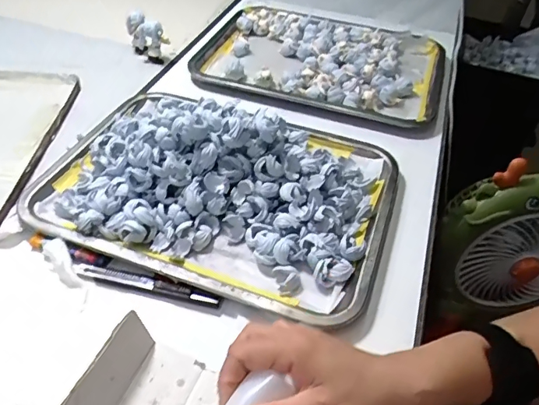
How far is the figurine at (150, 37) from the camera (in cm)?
69.5
